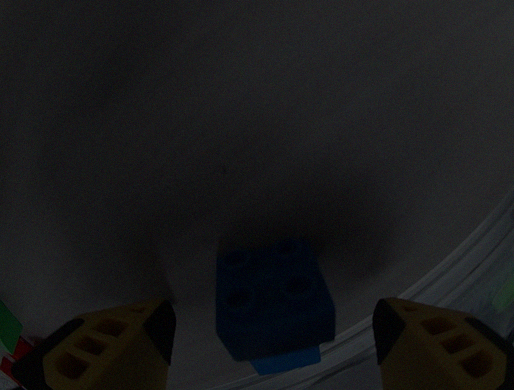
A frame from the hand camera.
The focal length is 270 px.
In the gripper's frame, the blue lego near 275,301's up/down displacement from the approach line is 1 inch up.
